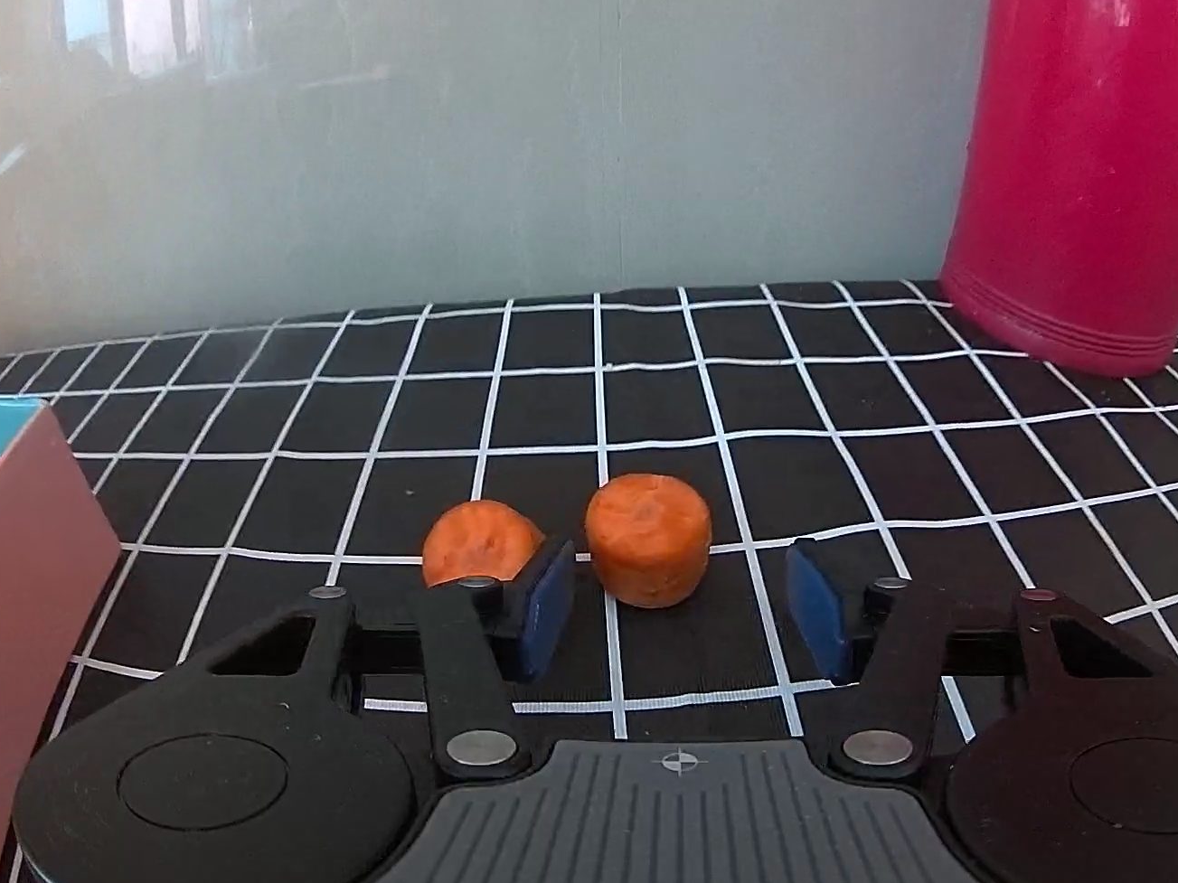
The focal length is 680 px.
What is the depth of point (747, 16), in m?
0.285
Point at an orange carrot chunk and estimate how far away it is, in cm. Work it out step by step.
Position in the image: (647, 526)
Opposite edges: (648, 474), (648, 607)
Size in the image = 607 - 474 = 133 px
True size ≈ 3.4 cm
Distance from the camera = focal length * true size / size in the image = 680 * 3.4 / 133 = 17.4 cm
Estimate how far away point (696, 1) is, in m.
0.278
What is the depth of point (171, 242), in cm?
29.3
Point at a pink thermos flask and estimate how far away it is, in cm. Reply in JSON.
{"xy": [1115, 61], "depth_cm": 20.9}
